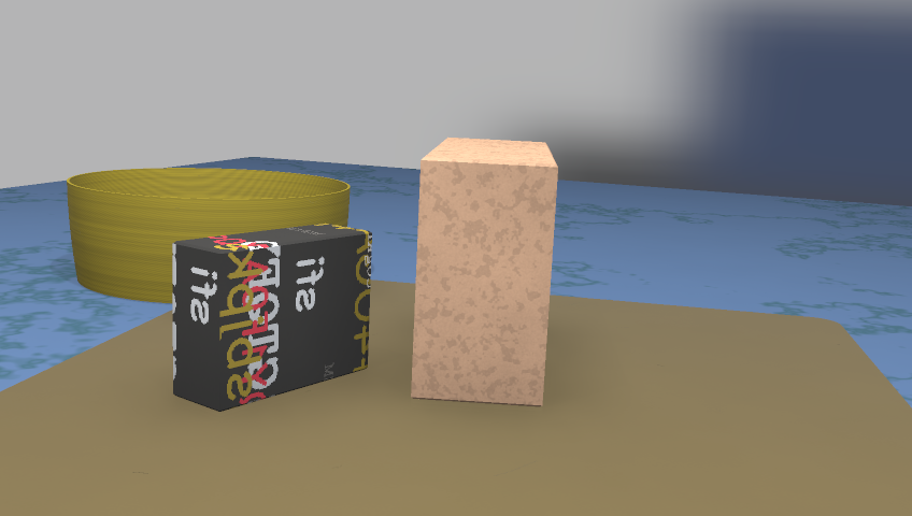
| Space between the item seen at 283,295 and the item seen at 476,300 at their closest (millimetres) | 20 |
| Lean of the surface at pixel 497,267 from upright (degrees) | 0 |
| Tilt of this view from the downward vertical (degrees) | 80 |
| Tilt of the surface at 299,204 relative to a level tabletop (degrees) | 89 |
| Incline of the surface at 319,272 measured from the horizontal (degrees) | 90 |
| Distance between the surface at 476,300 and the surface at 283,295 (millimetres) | 66 |
